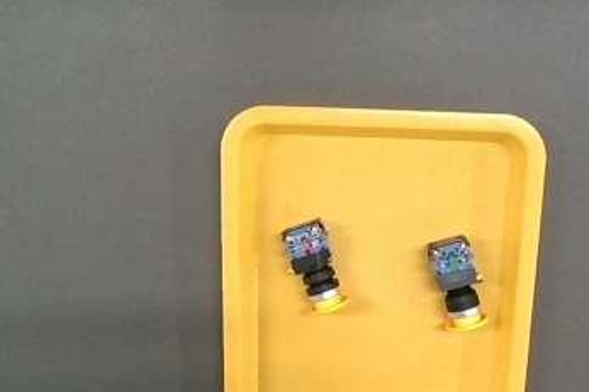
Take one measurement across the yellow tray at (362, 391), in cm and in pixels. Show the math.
True size ≈ 26.2 cm
Edges: (224, 290), (531, 302)
Size in the image = √((531 - 224)² + (302 - 290)²) = 307 px
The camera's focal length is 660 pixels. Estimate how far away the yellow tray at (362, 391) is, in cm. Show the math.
Distance = focal length × true size / size in the image = 660 × 26.2 / 307 = 56.3 cm
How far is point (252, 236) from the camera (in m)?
0.572
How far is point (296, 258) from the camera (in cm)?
55.0
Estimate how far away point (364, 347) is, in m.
0.600
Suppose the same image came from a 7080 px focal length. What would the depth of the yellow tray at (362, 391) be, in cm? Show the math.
Distance = focal length × true size / size in the image = 7080 × 26.2 / 307 = 604.2 cm
